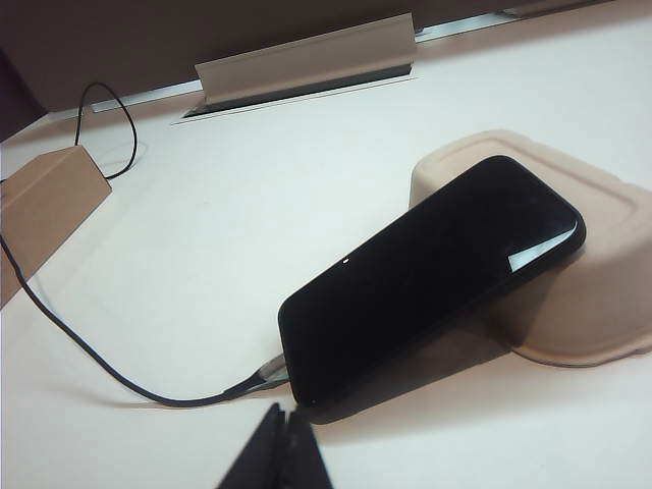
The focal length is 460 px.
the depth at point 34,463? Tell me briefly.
Somewhere near 0.270 m.
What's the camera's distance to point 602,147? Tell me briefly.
Depth: 0.364 m.
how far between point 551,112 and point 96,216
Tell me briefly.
~0.493 m
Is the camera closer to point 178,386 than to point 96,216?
Yes
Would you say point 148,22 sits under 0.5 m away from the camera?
No
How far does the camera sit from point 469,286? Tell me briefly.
Looks like 0.218 m.
